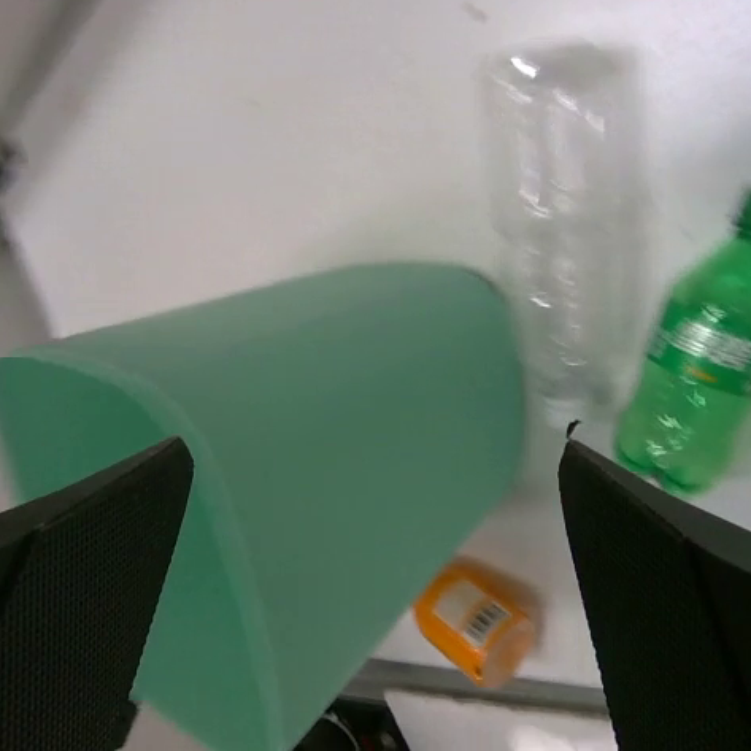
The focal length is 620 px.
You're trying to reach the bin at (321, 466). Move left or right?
Left.

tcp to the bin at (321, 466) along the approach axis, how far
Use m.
0.056 meters.

